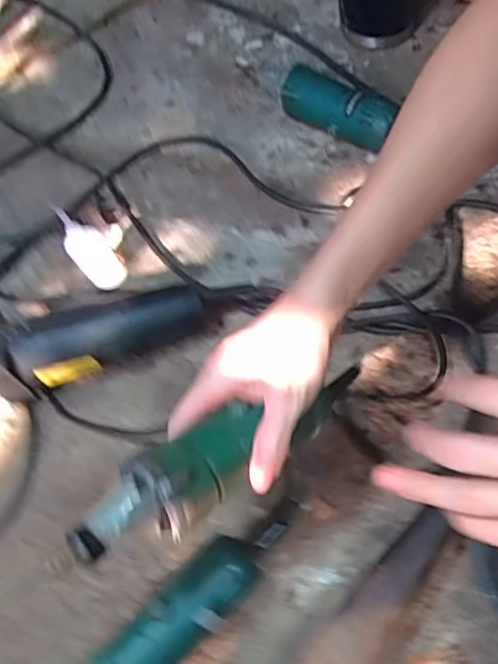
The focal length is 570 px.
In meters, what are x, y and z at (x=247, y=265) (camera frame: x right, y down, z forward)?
(0.007, -0.062, 0.637)

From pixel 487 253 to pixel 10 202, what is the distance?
530 mm

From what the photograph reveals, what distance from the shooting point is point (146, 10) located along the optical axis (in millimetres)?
886

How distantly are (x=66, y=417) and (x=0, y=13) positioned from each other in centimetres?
56.7

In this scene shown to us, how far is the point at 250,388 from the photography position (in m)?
0.371

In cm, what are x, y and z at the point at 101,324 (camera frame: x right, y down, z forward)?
(-12.5, 0.2, 56.2)

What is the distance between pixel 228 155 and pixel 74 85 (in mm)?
225

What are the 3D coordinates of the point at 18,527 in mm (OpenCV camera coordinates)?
(-192, 175, 517)

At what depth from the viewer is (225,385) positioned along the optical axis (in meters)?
0.374

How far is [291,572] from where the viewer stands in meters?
0.456

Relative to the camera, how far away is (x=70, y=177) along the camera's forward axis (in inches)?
29.23

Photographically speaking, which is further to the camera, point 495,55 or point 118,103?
point 118,103

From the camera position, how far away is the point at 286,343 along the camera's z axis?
0.370m

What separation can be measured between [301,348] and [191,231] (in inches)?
13.19

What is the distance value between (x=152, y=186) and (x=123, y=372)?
23.6cm

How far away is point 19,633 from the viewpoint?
1.533 feet

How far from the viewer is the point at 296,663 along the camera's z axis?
16.41 inches

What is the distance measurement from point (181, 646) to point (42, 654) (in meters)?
0.125

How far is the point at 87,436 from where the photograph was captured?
562mm
